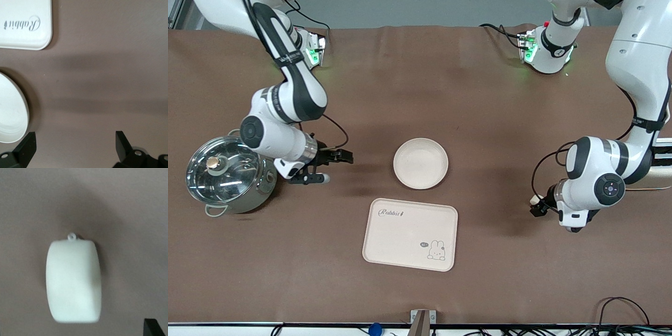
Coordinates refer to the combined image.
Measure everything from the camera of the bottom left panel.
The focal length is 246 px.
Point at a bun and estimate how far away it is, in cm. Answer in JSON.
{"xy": [74, 282], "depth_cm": 16.8}
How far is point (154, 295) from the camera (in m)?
0.20
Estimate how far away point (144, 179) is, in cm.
16.9
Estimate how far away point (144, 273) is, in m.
0.19
